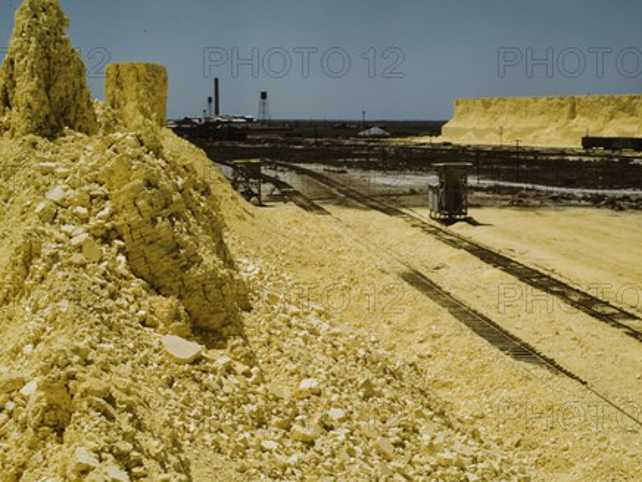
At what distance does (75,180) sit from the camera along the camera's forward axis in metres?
8.33

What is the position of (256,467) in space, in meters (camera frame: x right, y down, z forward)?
(-0.56, 2.00, 6.58)

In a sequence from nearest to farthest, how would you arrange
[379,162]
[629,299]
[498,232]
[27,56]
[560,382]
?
1. [27,56]
2. [560,382]
3. [629,299]
4. [498,232]
5. [379,162]

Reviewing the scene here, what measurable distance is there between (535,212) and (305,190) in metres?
12.7

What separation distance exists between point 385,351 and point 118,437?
23.5ft

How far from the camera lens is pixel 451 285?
19406 millimetres

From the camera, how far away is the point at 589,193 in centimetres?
4076

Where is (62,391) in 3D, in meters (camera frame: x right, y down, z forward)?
(-1.82, 1.06, 5.33)

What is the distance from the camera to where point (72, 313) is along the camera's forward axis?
21.2 feet

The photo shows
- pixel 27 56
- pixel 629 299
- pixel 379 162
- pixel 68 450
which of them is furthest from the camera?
pixel 379 162

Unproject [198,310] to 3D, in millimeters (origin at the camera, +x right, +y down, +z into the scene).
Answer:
(-1341, 757, 8190)

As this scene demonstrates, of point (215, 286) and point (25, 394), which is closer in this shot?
point (25, 394)

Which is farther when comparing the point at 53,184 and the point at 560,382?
the point at 560,382

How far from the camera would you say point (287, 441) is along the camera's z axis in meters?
7.21

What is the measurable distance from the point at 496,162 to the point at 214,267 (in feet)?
181

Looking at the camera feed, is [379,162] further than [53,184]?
Yes

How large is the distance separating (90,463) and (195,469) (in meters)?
1.37

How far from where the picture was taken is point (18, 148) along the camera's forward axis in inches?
377

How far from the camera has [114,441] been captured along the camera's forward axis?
515 cm

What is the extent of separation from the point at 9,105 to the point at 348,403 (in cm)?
642

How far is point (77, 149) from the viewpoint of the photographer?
9.52m

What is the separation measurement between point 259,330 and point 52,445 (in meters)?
4.09

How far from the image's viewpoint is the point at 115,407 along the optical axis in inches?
218
